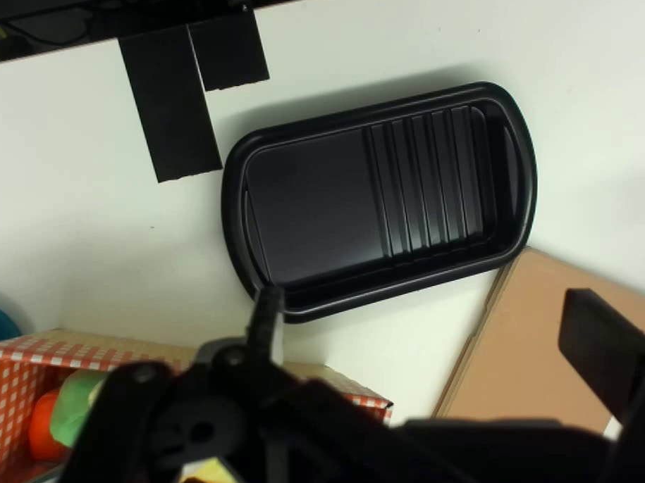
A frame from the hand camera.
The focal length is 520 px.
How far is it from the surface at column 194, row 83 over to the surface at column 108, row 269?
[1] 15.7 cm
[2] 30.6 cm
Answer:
1
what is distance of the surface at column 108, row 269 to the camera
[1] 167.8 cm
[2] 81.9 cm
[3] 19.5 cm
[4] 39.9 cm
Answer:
4
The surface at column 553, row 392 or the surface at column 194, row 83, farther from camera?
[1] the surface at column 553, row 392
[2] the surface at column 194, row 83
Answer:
1
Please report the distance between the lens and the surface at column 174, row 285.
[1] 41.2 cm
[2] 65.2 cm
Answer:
1
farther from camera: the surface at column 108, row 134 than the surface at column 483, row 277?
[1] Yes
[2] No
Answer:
2
